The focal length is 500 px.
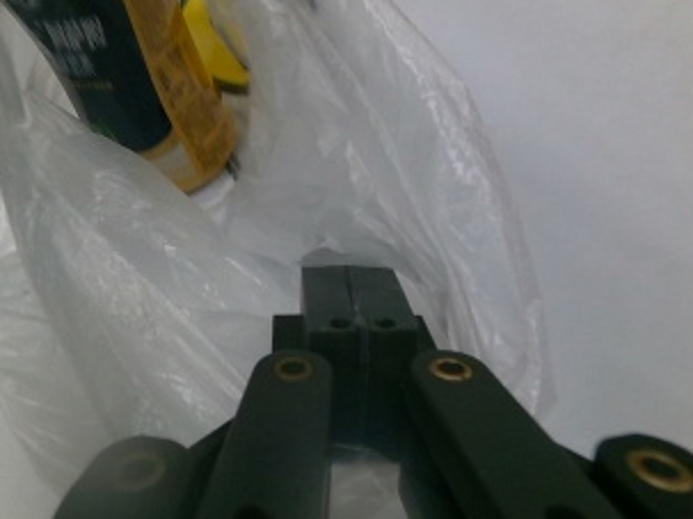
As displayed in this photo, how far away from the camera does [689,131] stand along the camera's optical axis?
202 mm

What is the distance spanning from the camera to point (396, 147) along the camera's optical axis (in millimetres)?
119

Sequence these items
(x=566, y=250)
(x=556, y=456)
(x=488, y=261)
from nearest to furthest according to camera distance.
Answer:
(x=556, y=456)
(x=488, y=261)
(x=566, y=250)

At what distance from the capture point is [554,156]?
19.8 centimetres

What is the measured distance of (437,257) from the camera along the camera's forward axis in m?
0.115

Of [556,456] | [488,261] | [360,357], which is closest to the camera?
[556,456]

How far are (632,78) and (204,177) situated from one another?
0.180 meters

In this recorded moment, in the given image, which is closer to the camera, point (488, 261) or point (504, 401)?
point (504, 401)

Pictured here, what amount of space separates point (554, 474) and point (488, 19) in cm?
23.5

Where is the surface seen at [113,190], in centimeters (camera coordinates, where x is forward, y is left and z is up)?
(15.1, 7.4, 2.2)

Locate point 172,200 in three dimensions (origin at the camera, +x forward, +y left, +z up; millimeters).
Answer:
(157, 57, 19)

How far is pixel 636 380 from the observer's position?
0.156 m

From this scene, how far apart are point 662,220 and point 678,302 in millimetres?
31

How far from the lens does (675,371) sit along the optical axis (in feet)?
0.517

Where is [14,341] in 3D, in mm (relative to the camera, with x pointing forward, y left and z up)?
(150, 107, -27)

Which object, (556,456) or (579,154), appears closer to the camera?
(556,456)

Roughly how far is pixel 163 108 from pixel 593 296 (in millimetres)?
155

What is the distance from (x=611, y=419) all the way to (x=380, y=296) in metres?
0.101

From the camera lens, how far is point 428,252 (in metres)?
0.115

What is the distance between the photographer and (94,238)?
0.139m

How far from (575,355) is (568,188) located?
0.211ft

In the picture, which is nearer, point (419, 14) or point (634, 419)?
point (634, 419)

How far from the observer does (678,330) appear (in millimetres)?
163
